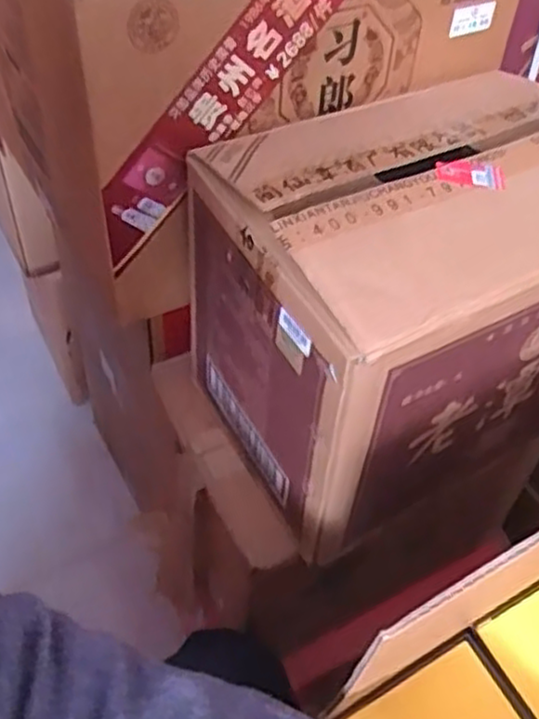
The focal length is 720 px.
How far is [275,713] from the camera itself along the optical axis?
1.176ft

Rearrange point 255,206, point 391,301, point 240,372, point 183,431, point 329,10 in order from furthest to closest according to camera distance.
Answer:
point 183,431, point 240,372, point 329,10, point 255,206, point 391,301

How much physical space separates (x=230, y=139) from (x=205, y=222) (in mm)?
69

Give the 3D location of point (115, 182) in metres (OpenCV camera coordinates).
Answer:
(-0.115, -0.133, 0.540)

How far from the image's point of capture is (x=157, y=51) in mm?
484

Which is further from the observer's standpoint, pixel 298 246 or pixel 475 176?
pixel 475 176

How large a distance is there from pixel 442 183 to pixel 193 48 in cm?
20.0

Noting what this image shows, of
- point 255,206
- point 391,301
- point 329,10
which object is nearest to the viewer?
point 391,301

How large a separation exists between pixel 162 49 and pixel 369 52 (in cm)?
18.8

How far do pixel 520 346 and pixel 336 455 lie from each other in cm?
15.5

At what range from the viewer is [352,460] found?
0.507 meters

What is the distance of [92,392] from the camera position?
3.926 ft

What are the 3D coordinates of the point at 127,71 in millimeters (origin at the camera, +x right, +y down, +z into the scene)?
(-99, -200, 492)

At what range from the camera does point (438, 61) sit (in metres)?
0.628

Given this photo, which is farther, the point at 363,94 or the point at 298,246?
the point at 363,94

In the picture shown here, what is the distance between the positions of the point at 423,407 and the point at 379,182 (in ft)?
0.523

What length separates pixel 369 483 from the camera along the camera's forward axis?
0.548 meters

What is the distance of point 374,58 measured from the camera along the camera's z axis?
585 millimetres

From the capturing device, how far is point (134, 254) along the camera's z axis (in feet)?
1.983

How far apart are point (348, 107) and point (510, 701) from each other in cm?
46.5

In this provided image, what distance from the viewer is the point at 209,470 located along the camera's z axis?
26.92 inches

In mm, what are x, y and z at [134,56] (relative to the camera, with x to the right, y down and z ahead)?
(-92, -206, 481)
